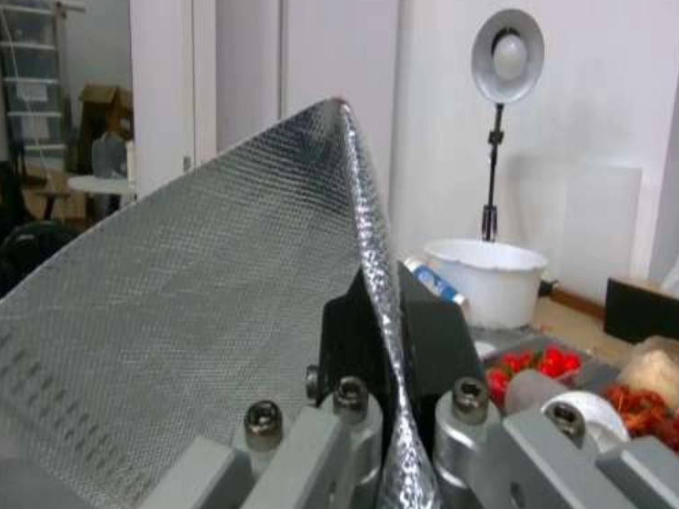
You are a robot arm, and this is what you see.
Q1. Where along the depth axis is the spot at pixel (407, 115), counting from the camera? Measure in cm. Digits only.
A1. 148.6

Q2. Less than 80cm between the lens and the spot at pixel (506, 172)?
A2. no

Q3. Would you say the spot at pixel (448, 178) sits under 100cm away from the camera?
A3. no

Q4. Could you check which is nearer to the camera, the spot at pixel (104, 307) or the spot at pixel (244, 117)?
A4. spot at pixel (104, 307)

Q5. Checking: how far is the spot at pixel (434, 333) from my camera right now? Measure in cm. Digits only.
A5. 11.4

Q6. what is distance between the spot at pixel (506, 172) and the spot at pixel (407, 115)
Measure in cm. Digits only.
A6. 46.2

